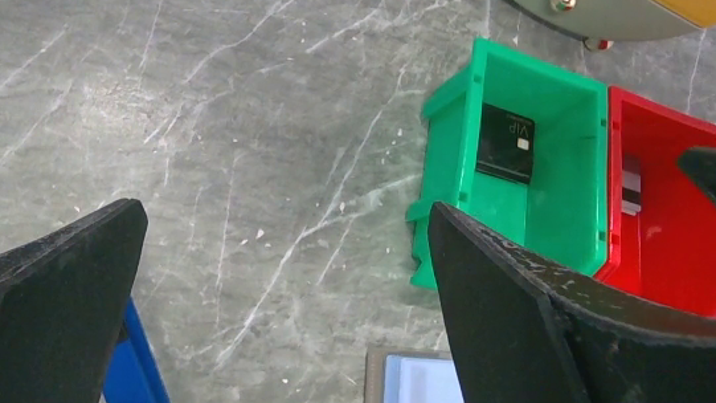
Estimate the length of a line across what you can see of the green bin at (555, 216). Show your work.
Real size ≈ 13.2 cm
Edges: (425, 163), (606, 163)
Size in pixels = 606 - 425 = 181 px
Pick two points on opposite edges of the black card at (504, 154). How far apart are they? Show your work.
Real size ≈ 6.0 cm
Edges: (502, 178), (510, 112)
Size in pixels = √((510 - 502)² + (178 - 112)²) = 66 px
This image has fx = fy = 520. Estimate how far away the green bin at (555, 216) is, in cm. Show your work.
Depth = focal length · real size / size in pixels = 520 · 13.2 / 181 = 37.9 cm
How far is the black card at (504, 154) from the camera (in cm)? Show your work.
Depth = focal length · real size / size in pixels = 520 · 6.0 / 66 = 47.3 cm
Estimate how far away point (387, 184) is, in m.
0.416
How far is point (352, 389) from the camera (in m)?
0.366
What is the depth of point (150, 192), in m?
0.365
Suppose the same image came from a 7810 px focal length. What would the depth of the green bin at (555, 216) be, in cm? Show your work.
Depth = focal length · real size / size in pixels = 7810 · 13.2 / 181 = 569.6 cm
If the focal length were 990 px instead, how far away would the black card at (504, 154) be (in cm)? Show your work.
Depth = focal length · real size / size in pixels = 990 · 6.0 / 66 = 90.0 cm
